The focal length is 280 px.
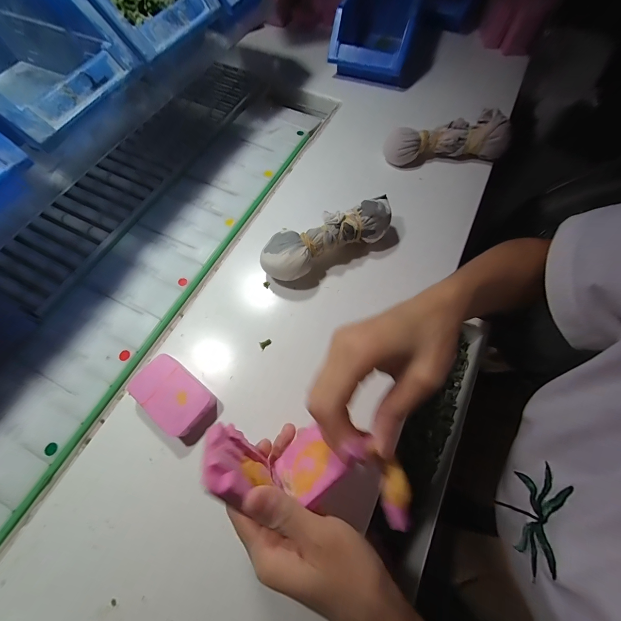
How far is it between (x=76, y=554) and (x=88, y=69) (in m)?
0.40

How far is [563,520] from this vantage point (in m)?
0.19

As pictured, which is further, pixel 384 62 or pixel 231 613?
pixel 384 62

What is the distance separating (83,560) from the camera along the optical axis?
0.23m

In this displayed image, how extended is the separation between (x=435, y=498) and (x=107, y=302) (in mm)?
415

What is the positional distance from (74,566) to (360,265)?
1.246 feet

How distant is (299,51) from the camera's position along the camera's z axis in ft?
1.74

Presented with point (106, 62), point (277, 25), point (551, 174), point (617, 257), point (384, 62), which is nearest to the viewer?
point (617, 257)

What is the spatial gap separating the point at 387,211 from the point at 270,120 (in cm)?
26.6

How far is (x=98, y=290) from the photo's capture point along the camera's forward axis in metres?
0.32

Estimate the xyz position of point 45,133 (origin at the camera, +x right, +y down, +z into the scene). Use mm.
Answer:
(-205, -137, 219)

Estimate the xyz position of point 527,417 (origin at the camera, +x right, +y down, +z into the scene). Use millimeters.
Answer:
(190, 94, 247)

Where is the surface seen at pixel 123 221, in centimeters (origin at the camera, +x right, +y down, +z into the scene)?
(-24.3, -11.5, 36.7)

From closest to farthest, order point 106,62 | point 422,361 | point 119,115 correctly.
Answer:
point 422,361 → point 106,62 → point 119,115

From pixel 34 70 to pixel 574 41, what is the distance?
0.89 metres

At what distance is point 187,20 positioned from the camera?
0.949 ft

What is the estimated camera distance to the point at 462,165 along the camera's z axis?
1.321 feet

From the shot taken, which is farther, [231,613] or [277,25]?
[277,25]

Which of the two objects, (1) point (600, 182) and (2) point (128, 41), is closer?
(2) point (128, 41)

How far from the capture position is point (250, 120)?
0.45 m

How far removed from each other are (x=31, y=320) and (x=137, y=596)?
288 mm

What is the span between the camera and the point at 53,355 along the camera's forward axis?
0.947 ft

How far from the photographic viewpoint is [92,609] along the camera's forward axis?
215 millimetres
